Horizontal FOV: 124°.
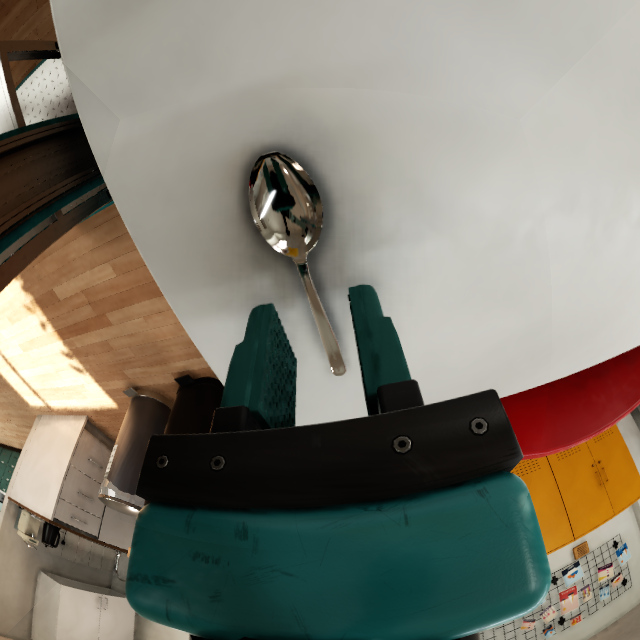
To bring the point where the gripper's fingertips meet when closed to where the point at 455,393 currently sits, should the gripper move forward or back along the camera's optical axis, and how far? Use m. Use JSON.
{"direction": "forward", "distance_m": 0.087}

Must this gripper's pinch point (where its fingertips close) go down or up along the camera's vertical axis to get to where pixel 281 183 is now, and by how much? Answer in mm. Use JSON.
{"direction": "up", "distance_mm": 59}

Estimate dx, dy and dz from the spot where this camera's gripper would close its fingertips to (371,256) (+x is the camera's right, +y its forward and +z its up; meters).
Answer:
(0.025, 0.006, 0.034)

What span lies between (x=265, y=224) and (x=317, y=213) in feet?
0.07

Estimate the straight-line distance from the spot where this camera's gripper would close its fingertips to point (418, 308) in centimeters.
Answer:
6.3

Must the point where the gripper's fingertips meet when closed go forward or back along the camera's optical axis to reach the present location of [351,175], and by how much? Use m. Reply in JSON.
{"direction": "back", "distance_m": 0.019}

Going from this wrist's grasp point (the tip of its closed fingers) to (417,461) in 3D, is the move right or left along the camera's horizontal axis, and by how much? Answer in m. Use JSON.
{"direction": "right", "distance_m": 0.020}

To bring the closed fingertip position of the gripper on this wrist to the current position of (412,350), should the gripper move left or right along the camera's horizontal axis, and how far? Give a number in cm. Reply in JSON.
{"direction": "right", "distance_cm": 5.9}

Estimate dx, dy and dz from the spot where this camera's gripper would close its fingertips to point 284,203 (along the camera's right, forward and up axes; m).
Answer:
(-0.015, -0.014, 0.052)

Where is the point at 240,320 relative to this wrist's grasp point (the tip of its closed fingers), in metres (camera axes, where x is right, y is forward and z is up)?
(-0.044, 0.030, 0.003)

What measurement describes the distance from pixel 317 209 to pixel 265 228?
0.077 feet

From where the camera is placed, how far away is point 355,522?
0.154ft

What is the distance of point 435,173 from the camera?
0.363ft

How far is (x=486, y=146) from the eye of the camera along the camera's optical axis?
0.329 ft

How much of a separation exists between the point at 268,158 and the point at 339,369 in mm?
131

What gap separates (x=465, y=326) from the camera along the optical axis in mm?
170

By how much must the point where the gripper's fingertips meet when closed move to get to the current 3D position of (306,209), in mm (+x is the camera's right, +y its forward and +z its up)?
(-6, -14, 50)

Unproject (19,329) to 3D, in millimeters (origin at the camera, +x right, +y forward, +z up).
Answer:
(-1807, 1121, -57)

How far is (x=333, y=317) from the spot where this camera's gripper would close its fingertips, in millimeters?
32

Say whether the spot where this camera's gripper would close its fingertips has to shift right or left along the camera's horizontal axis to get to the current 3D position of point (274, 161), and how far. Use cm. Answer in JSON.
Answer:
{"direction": "left", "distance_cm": 1.7}
